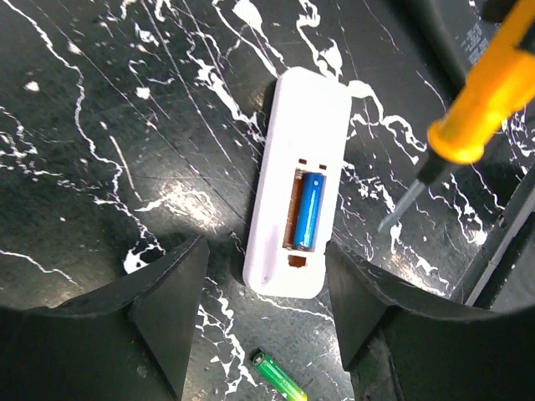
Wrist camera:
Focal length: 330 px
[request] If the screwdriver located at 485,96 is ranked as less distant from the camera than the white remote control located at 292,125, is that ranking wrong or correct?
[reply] Correct
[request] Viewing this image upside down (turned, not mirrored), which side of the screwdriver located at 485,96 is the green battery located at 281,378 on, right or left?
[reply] Right
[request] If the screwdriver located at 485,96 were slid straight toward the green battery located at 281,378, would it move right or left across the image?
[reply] Left
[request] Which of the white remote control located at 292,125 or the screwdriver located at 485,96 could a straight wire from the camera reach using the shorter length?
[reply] The screwdriver
